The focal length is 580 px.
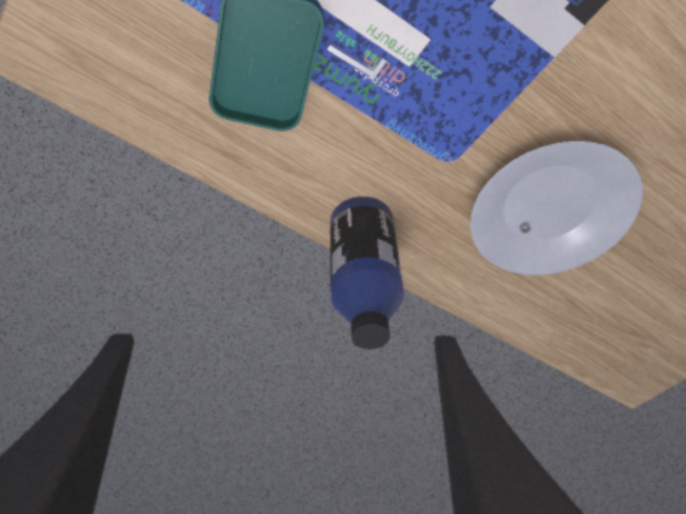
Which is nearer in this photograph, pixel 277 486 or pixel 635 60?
pixel 635 60

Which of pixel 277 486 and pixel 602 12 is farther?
pixel 277 486

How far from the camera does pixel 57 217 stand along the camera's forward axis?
5.064ft

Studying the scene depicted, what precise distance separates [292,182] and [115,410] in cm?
41.7

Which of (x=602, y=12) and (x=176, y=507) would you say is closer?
(x=602, y=12)

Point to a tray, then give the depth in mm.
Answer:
[265,54], 442 mm

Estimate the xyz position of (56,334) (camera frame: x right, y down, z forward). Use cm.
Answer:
(-90.6, 24.5, 185.5)

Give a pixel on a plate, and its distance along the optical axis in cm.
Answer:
(558, 207), 54.8 cm

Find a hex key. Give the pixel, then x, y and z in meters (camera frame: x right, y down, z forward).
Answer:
(358, 62), at (0.012, -0.150, 0.444)

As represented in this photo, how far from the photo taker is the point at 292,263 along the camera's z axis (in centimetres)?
167.5

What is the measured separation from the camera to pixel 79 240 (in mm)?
1598

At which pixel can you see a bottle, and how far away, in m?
(365, 269), 0.466 m

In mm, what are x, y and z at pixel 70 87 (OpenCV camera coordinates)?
(-217, -135, 460)

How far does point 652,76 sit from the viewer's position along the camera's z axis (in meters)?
0.466

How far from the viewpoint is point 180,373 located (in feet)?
6.567

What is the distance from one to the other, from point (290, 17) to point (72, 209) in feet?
4.239

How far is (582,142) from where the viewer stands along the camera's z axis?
19.03 inches

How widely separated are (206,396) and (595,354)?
5.377ft

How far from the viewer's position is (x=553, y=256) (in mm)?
578

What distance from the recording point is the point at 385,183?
1.737 feet

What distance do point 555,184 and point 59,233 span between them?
1424mm
